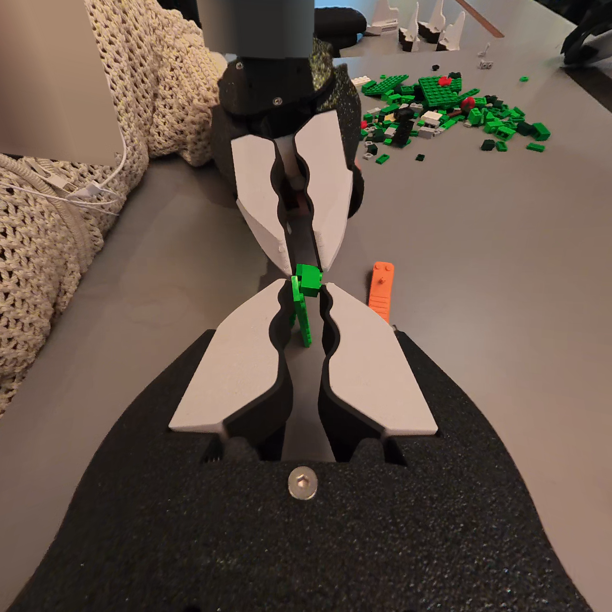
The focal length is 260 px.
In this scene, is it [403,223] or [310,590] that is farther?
[403,223]

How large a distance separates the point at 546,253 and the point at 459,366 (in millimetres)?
135

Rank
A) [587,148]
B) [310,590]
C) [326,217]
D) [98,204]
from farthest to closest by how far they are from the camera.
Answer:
[587,148]
[98,204]
[326,217]
[310,590]

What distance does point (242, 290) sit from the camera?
0.697 ft

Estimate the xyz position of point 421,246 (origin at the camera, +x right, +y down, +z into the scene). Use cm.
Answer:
(10.1, -5.2, 22.5)

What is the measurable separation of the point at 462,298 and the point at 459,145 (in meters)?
0.217

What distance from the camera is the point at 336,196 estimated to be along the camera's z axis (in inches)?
5.45

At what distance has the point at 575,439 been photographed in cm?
14.5

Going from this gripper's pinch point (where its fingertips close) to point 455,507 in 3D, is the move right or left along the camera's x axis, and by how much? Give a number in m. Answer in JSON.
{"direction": "right", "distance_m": 0.027}

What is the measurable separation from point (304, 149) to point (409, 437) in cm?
15.0

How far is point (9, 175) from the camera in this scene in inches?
6.25

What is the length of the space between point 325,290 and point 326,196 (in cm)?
5.6

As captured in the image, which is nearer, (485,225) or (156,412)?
(156,412)

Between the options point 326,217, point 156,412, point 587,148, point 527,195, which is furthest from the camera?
point 587,148

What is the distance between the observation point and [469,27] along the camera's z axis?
0.577 m

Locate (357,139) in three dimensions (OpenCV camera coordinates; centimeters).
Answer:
(2.9, -9.3, 14.3)

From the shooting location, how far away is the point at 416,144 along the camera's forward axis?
0.305 meters

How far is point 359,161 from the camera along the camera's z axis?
0.969 ft

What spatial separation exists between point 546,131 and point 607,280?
20.4 centimetres

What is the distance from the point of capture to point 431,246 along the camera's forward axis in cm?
22.4

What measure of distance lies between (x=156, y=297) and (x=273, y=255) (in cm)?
13.0

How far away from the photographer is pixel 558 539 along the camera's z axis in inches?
4.92

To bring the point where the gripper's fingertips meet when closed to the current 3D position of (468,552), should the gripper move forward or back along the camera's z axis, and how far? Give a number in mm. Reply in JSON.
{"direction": "back", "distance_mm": 102}

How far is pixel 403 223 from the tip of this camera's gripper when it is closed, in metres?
0.149

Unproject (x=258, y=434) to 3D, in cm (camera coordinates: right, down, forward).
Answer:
(-1.3, 3.5, 7.0)

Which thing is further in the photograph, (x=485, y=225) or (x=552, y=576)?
(x=485, y=225)

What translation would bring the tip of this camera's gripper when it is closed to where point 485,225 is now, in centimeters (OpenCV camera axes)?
(16.3, -6.3, 8.9)
